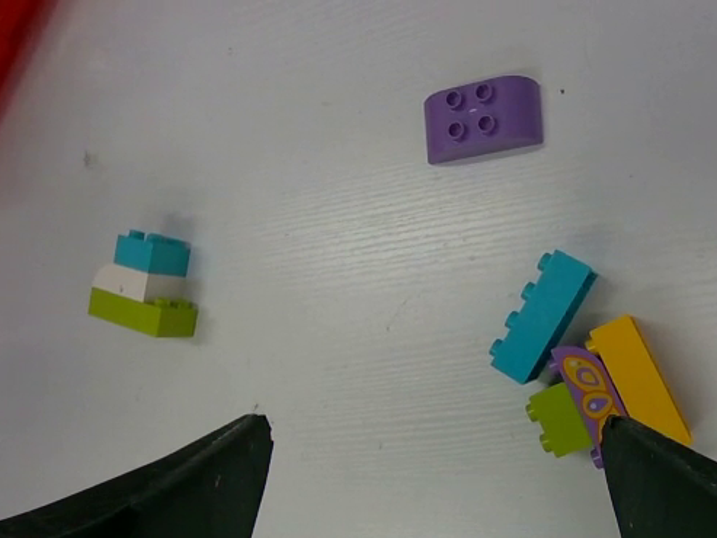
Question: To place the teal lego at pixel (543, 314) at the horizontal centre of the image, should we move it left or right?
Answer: left

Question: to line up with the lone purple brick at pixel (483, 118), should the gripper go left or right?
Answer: right

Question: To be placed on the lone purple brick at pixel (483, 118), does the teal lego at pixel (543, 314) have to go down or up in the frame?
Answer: up

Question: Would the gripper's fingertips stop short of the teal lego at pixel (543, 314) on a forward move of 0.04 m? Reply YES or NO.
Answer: YES

